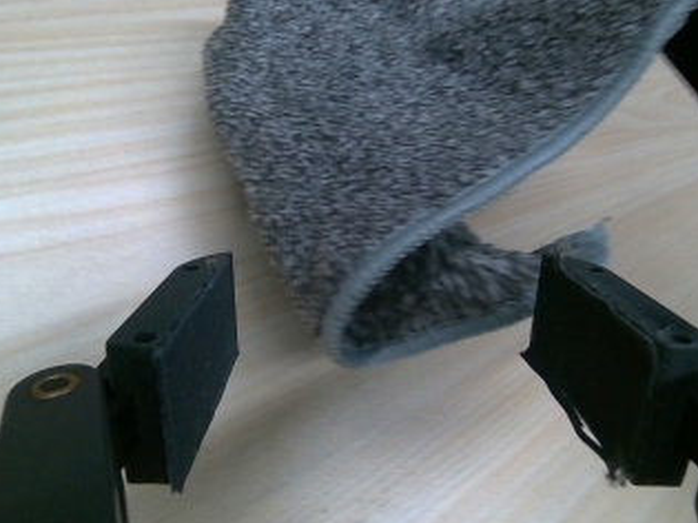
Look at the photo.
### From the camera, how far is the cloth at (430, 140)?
About 10.3 cm

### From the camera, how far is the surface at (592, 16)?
About 9.9 cm

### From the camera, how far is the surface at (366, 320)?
About 9.6 cm

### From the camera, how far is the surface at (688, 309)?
About 24.8 cm

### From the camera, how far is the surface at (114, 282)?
About 13.5 cm

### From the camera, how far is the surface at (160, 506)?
About 11.6 cm

